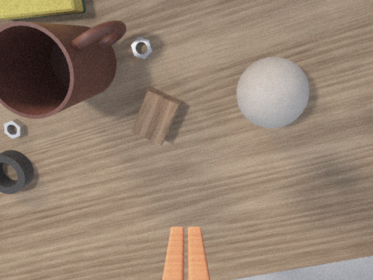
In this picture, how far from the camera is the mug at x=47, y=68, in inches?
13.4 inches
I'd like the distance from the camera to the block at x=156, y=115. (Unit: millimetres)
333 millimetres
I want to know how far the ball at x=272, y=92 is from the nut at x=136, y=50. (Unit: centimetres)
14.8 centimetres
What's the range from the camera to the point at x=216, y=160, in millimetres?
366 millimetres
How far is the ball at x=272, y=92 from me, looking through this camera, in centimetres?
27.1 centimetres
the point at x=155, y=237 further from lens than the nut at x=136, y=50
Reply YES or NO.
YES
